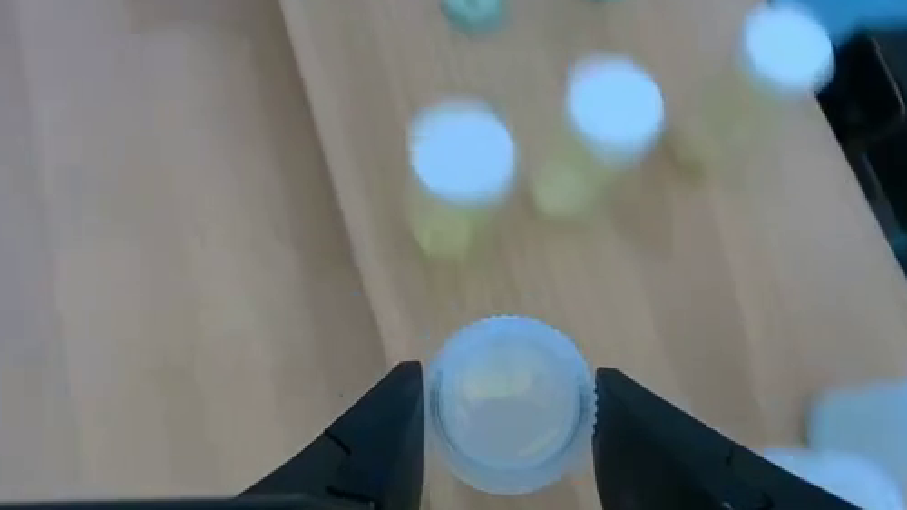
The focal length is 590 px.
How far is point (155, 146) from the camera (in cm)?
25.2
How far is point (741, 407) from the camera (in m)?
0.205
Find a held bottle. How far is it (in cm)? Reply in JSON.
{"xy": [508, 403], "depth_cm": 10.2}
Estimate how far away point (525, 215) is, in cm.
21.5
